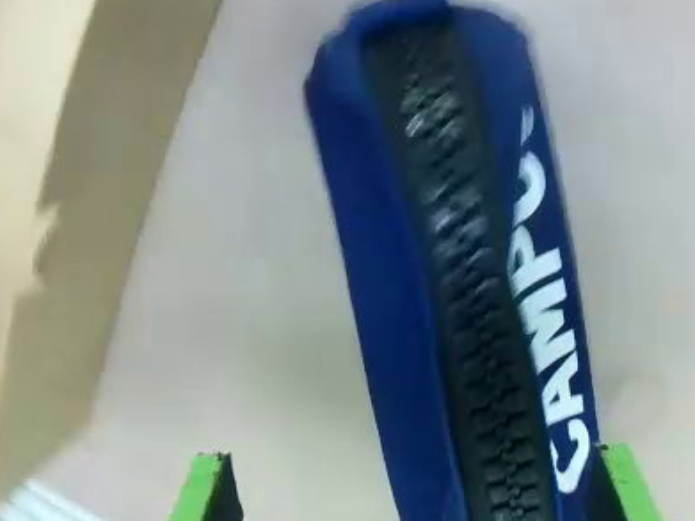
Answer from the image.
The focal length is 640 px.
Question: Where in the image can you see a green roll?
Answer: I'd need a view that shows the green roll, and this one doesn't.

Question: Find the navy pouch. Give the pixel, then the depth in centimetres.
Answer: (459, 306), 16.3 cm

